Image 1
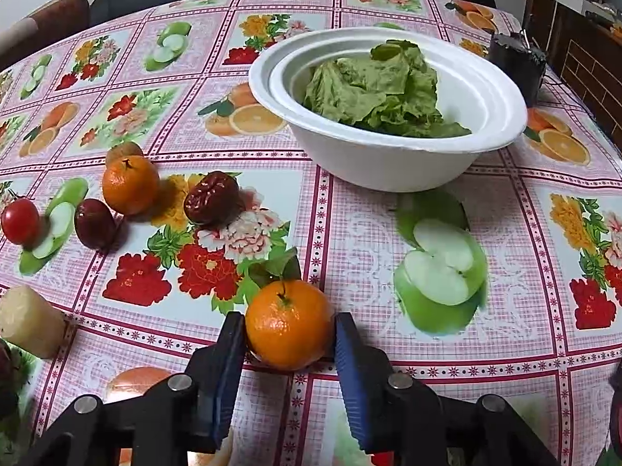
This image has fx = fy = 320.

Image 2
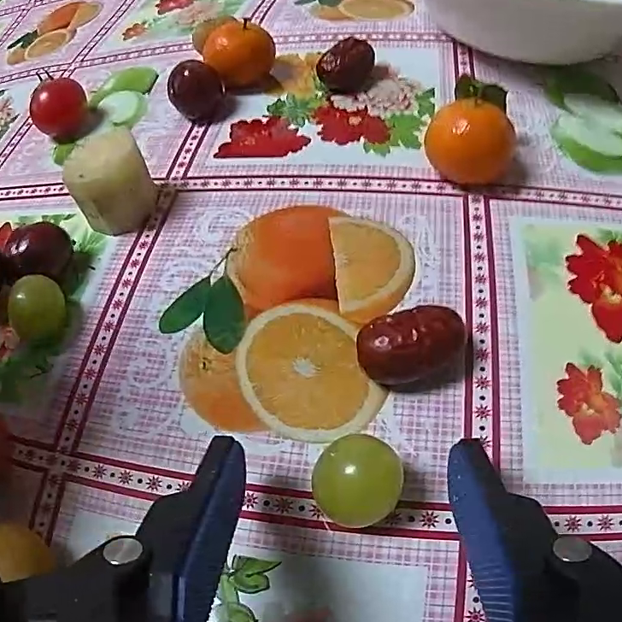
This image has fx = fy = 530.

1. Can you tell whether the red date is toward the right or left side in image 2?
right
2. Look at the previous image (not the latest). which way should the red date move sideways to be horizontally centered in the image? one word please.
right
